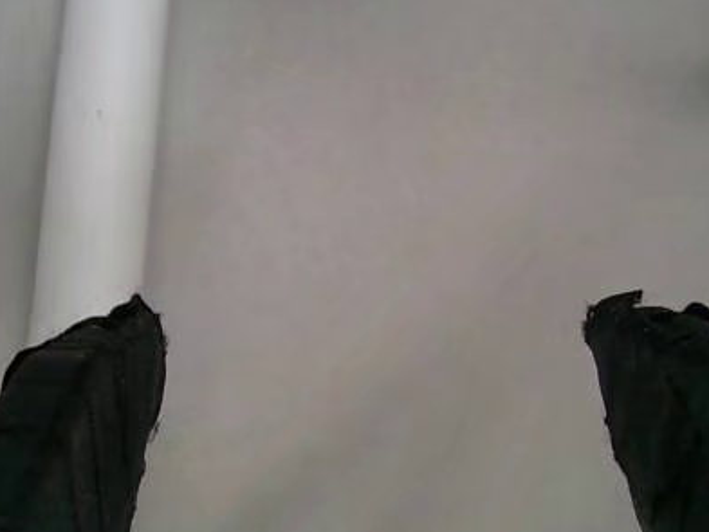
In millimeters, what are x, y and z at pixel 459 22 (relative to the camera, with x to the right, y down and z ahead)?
(43, -100, 301)

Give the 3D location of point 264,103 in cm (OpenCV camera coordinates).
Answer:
(-3.4, -6.1, 27.4)

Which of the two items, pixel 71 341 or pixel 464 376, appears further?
pixel 464 376

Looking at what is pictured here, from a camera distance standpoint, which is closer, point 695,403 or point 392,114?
point 695,403

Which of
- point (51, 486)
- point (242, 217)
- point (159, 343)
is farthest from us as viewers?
point (242, 217)

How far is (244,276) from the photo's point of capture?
0.28 meters

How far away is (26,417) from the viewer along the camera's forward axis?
0.07 meters

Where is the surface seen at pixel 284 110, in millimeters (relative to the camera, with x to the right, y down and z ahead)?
(-27, -59, 278)

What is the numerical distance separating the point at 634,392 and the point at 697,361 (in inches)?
0.45

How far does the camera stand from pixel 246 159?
275 mm

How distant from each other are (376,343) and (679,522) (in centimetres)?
23.3

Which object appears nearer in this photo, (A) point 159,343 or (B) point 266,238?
(A) point 159,343

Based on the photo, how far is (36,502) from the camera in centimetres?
6.4

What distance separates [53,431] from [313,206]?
22.5 cm

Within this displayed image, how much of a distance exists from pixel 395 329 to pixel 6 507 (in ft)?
0.85

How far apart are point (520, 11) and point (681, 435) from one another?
0.872 feet

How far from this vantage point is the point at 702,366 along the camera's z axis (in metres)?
0.08

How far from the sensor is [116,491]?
0.09 meters

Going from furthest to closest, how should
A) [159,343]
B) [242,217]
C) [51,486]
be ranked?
[242,217], [159,343], [51,486]

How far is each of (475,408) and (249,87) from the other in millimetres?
176

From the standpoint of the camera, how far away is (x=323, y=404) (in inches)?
12.09

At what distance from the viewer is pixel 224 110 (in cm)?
26.9

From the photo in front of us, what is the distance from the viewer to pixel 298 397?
30.1cm
